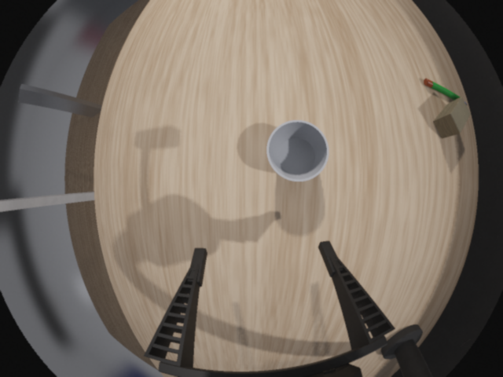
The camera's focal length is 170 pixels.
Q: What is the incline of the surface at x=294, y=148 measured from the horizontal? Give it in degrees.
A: ~0°
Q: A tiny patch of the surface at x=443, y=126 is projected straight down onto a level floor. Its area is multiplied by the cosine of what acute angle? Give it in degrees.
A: ~90°
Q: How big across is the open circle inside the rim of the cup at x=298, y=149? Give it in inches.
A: ~2 inches
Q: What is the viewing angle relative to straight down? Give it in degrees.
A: ~14°
